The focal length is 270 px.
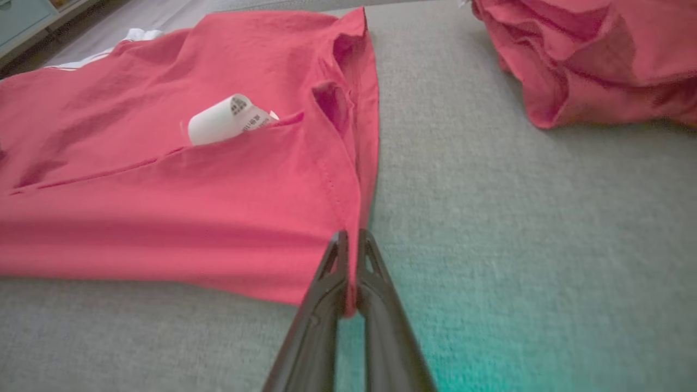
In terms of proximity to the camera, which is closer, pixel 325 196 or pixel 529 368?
pixel 529 368

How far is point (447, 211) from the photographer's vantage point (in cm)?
12.2

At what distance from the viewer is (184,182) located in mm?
140

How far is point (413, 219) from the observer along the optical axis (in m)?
0.122

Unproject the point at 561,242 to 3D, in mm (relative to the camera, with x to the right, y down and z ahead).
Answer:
(88, 10, 109)

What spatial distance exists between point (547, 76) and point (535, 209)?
73 mm

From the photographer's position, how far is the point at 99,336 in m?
0.115

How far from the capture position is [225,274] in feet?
0.381

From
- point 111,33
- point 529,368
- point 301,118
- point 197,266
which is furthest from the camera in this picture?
point 111,33

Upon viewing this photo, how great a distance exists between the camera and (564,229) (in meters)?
0.112

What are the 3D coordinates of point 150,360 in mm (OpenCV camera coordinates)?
(-82, 59, 108)

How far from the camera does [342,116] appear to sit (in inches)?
5.78

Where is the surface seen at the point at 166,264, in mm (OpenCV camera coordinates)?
(-83, 22, 121)

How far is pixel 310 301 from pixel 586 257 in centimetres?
11.1

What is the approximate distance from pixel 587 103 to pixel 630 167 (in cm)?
3.8

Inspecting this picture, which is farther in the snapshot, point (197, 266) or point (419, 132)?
point (419, 132)

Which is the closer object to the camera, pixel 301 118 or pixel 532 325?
pixel 532 325

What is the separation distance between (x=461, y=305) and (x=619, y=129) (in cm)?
13.2

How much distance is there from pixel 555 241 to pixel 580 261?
1.1 centimetres

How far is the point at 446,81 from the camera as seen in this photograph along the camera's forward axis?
17.1 centimetres

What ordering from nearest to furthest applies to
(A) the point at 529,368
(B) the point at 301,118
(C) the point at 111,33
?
1. (A) the point at 529,368
2. (B) the point at 301,118
3. (C) the point at 111,33

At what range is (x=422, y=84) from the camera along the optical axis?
171mm

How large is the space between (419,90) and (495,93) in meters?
0.045
